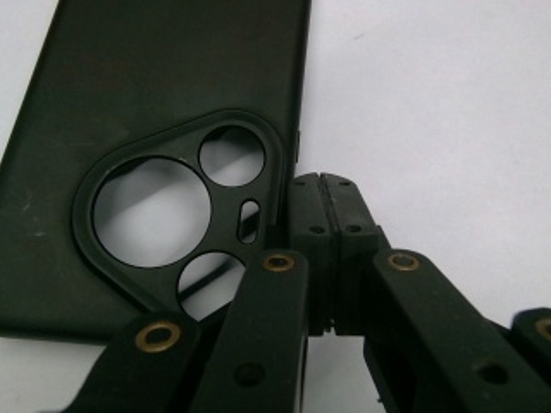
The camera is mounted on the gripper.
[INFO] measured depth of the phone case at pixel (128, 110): 10.9 cm
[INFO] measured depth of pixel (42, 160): 10.3 cm
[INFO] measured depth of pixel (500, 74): 13.9 cm
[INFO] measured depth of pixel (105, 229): 10.8 cm
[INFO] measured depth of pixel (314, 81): 12.9 cm
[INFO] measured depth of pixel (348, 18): 13.9 cm
